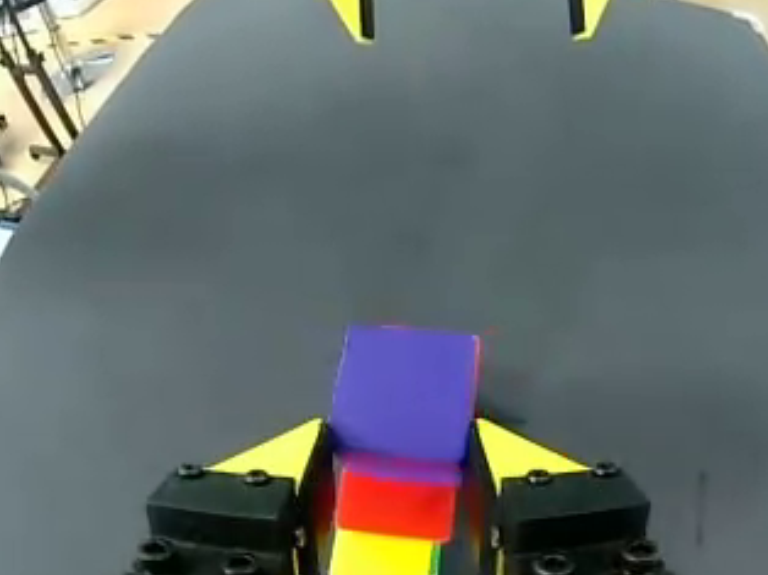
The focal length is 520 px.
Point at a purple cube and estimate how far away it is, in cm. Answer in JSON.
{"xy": [404, 402], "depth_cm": 10.6}
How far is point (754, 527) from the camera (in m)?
0.199
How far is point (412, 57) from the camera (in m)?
0.431
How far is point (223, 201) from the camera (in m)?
0.339
